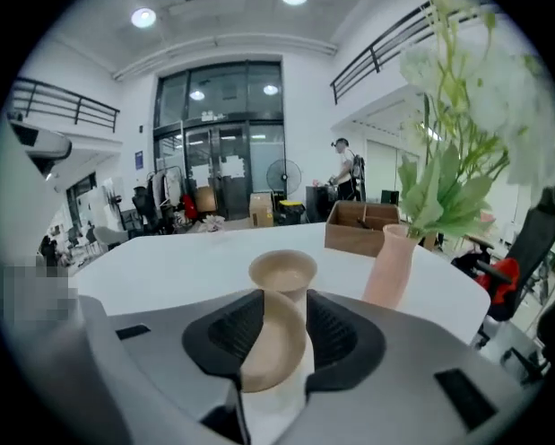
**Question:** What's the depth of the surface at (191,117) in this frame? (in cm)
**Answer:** 282.3 centimeters

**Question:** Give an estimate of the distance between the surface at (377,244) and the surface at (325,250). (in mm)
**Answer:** 141 millimeters

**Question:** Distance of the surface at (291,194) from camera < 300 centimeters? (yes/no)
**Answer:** No

